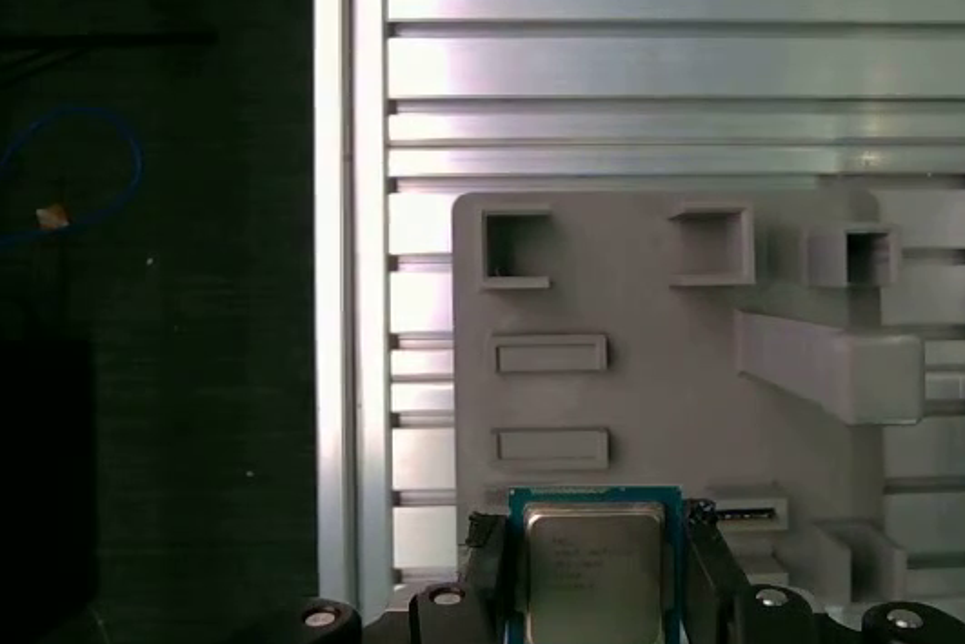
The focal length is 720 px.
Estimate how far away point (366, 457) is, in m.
0.366
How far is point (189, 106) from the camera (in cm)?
120.5
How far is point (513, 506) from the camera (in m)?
0.153
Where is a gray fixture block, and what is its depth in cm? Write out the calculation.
Position in the image: (862, 375)
Opposite edges: (823, 408), (834, 328)
Apparent span = sqrt((834 - 823)^2 + (408 - 328)^2) = 81 px
Physical span ≈ 2.7 cm
Depth = focal length * physical span / apparent span = 720 * 2.7 / 81 = 24.0 cm
